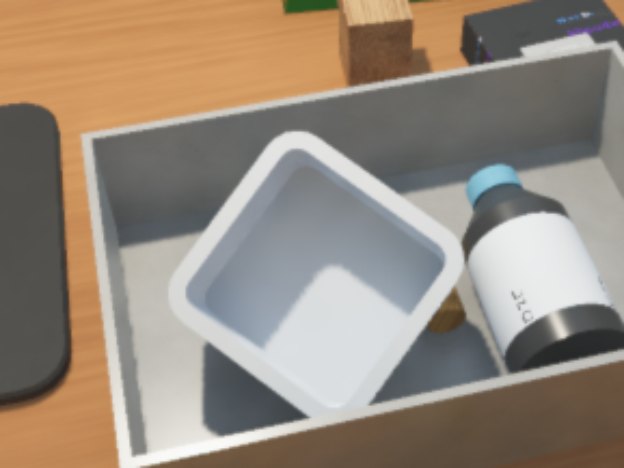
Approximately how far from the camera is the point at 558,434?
48.4cm

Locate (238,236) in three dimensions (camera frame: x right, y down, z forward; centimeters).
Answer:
(-3.6, 0.1, 50.9)

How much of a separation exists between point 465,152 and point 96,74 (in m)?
0.25

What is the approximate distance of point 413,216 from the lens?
0.47 m

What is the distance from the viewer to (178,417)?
516mm

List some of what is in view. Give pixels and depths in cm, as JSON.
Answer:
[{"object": "tray", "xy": [316, 277], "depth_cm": 51.9}, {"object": "bottle", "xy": [536, 277], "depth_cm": 49.1}]

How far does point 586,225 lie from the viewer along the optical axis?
1.926 ft

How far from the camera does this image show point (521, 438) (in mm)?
479

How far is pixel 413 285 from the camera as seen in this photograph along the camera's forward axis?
0.51 m

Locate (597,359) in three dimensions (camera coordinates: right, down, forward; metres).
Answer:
(0.124, 0.054, 0.444)

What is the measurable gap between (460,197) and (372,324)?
0.13 meters

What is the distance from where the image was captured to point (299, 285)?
51.9cm

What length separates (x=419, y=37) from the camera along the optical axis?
2.308 ft
